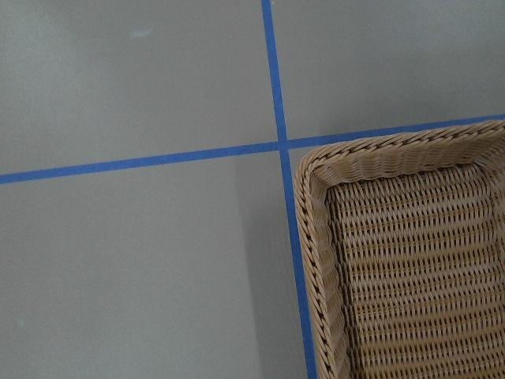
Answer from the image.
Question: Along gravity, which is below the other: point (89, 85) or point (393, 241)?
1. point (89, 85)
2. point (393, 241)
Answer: 1. point (89, 85)

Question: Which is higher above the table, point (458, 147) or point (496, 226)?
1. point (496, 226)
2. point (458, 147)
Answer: 2. point (458, 147)

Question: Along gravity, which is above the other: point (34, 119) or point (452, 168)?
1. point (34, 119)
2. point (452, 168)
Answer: 2. point (452, 168)

